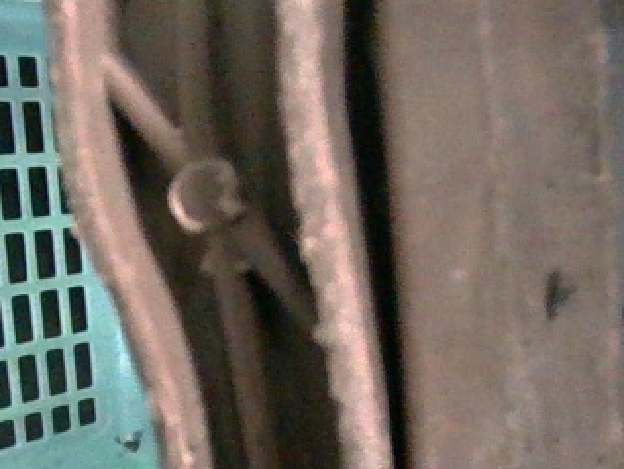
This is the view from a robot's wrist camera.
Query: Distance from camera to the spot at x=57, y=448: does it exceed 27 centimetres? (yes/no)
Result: Yes.
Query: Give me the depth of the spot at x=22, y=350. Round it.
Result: 33 centimetres.
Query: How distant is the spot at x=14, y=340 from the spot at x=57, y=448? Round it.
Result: 6 centimetres.
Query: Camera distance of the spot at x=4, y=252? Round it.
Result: 32 centimetres.
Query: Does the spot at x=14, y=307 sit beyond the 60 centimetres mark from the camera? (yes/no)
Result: No.
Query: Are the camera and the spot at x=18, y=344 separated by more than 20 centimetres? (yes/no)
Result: Yes.
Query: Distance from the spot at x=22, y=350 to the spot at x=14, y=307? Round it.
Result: 2 centimetres.
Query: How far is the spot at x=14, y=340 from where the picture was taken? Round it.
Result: 33 centimetres.
